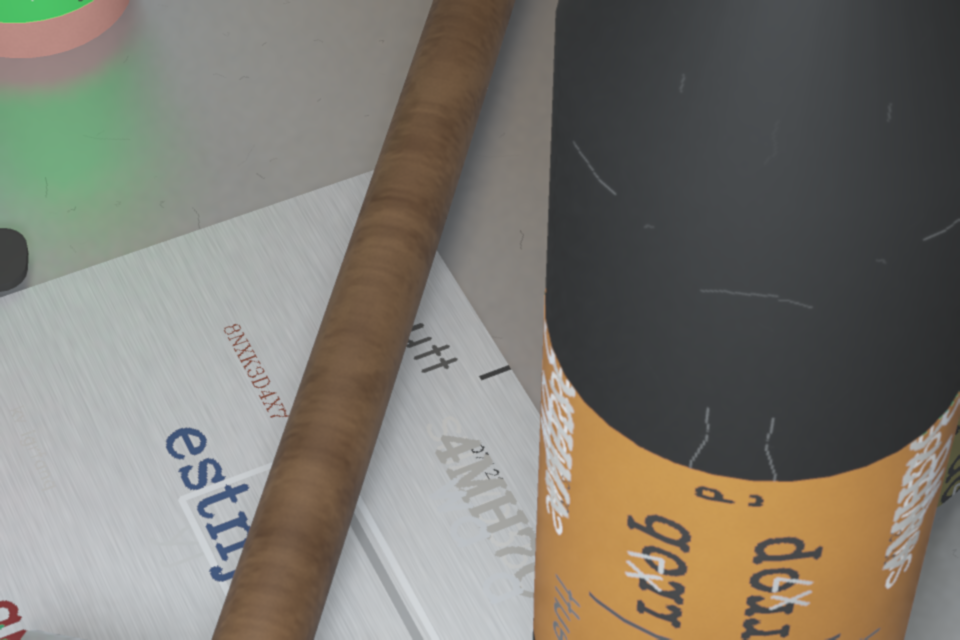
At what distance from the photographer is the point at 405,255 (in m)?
0.690

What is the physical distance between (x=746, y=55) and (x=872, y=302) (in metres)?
0.056

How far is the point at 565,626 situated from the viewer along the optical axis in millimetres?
555

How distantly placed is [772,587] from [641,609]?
0.105ft

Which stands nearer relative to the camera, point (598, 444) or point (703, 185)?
point (703, 185)

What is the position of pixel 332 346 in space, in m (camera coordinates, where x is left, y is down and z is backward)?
(0.040, 0.007, -0.667)

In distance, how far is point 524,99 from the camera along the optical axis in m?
0.765

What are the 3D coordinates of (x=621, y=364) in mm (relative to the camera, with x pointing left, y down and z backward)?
(-27, 8, -469)

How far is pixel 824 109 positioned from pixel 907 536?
0.135 m

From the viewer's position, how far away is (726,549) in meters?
0.496

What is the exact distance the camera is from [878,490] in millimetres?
489

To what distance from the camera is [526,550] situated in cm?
65.5

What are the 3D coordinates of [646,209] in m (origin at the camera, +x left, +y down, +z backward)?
(-0.029, -0.019, -0.433)

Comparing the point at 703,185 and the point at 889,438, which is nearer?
the point at 703,185

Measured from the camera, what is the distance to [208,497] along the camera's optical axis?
665mm

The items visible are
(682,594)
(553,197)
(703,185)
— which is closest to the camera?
(703,185)

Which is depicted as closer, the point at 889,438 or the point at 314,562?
the point at 889,438

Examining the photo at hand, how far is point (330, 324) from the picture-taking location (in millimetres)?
674

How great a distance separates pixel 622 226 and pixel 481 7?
0.324 m

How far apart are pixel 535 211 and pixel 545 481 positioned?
21.2cm

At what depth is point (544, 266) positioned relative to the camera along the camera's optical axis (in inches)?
28.36

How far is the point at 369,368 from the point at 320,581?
6.7 centimetres

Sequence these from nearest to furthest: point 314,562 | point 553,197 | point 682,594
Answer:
point 553,197 → point 682,594 → point 314,562
